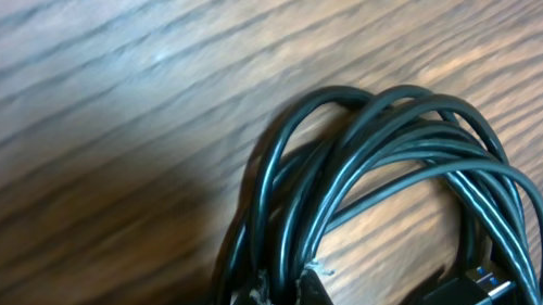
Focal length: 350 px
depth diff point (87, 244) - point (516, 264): -2.9 cm
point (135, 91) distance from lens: 9.4 cm
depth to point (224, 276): 10.0 cm
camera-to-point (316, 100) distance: 11.0 cm
